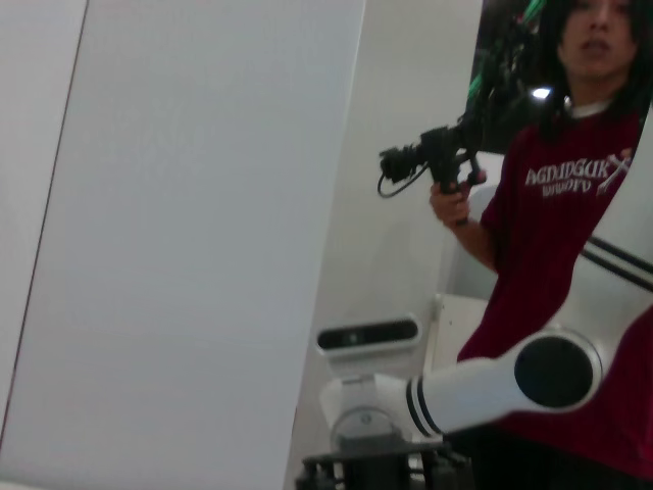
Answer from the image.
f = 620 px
how far away is point <139, 34> from the camera in this shot
Report lengths in millimeters.
Somewhere near 918 mm.
Could you estimate how far point <152, 174> is from the camera? Report lengths in millimeters.
It's 909 mm away.
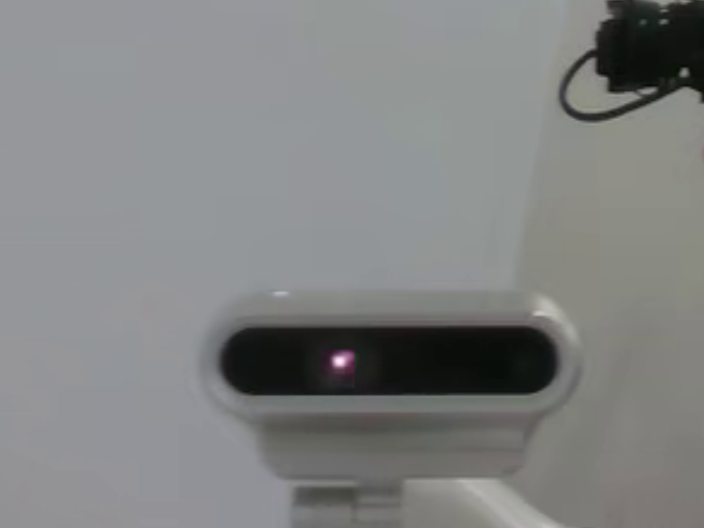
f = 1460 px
how far away is point <616, 362> from the camera in this shot
Report lengths in millimeters.
Somewhere near 1999 mm.
Could you estimate how far point <541, 225> is from the camera? Report lengths in millimeters.
It's 2032 mm away.
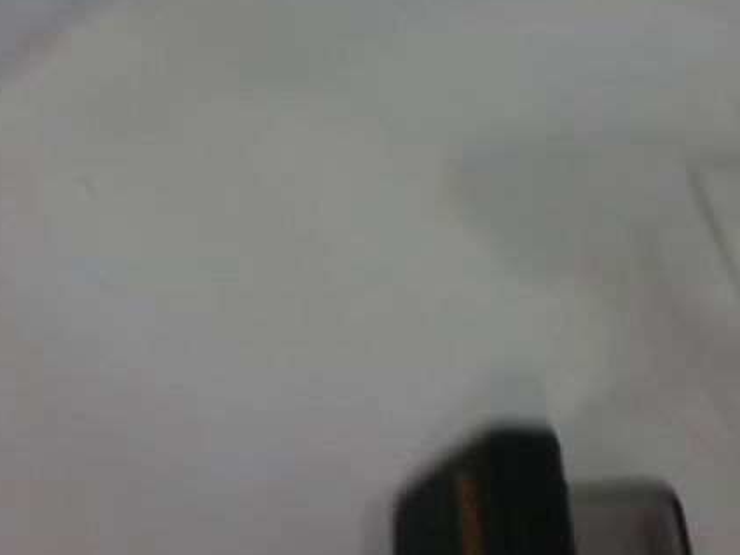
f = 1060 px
how far away is point <452, 89> from the camera in this shot
Report lengths in millimeters.
Somewhere near 377 mm.
Could you estimate how far point <400, 246> is from the camera? Report lengths in millimeters.
It's 347 mm away.
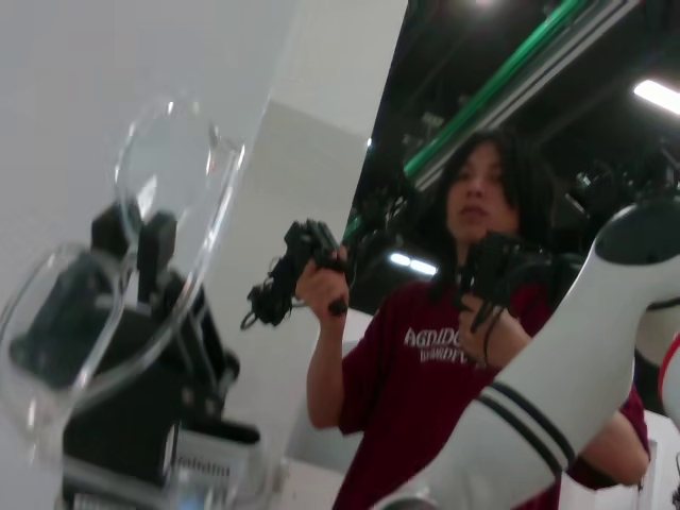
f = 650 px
how far away is point <323, 22> from the camera in this shot
Report lengths in millimeters.
Somewhere near 2228 mm.
Could you estimate how far the red shirt near <447, 371> is from the camera? Report lengths in millimeters.
It's 987 mm away.
